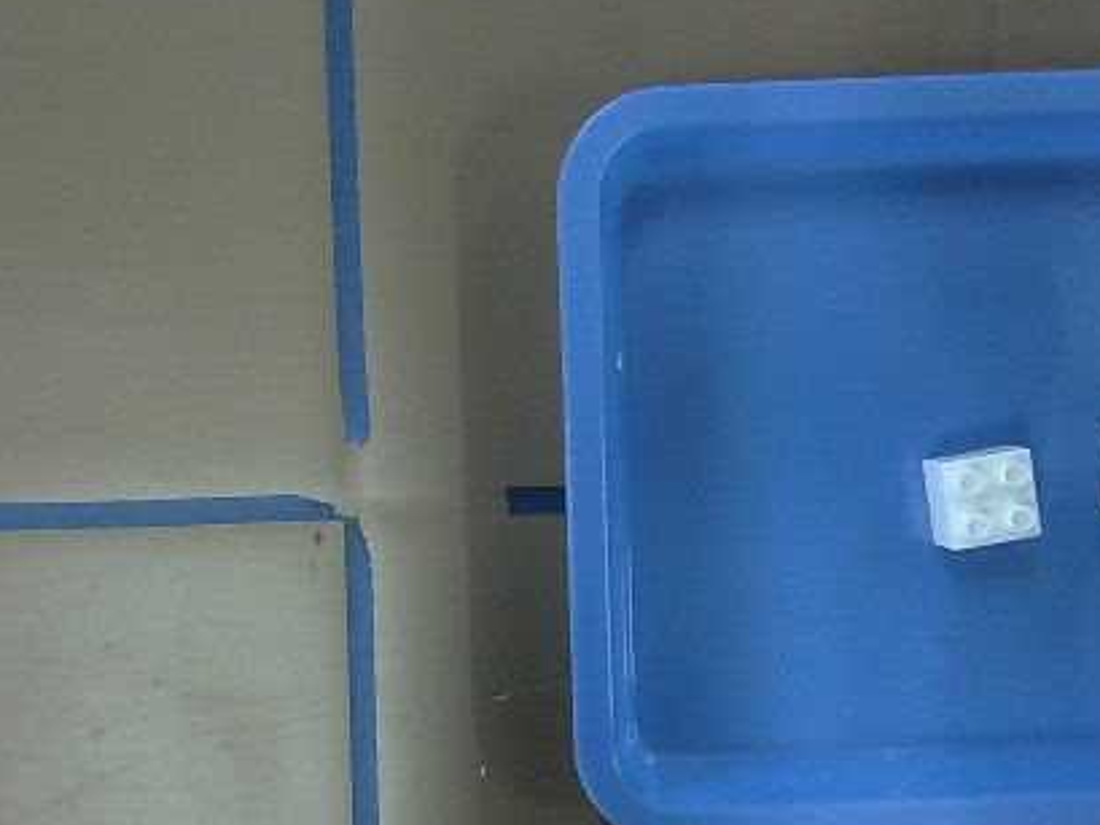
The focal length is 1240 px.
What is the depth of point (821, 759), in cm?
47.2
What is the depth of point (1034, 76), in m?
0.419
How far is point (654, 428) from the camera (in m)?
0.463
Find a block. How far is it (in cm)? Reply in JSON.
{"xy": [983, 506], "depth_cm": 44.6}
